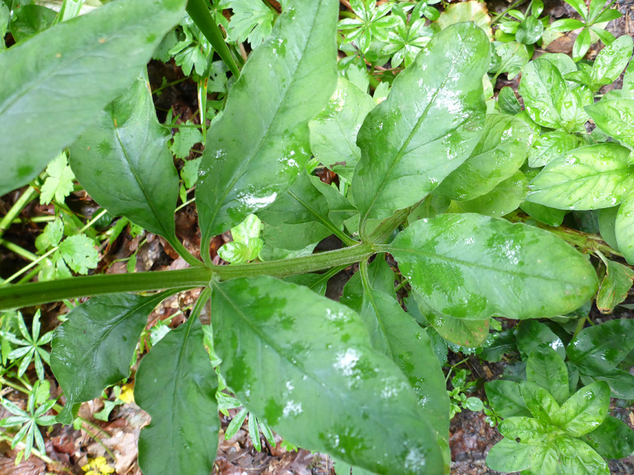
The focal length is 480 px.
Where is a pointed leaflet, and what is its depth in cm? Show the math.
Pixel: (422, 124)
Endpoints: (362, 228), (478, 29)
Apparent size = √((478 − 362)² + (228 − 29)²) = 230 px
True size ≈ 10.0 cm
Distance from the camera = focal length × true size ÷ apparent size = 480 × 10.0 ÷ 230 = 20.9 cm
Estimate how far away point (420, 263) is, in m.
0.209
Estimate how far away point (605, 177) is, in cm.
25.1
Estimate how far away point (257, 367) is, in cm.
16.5
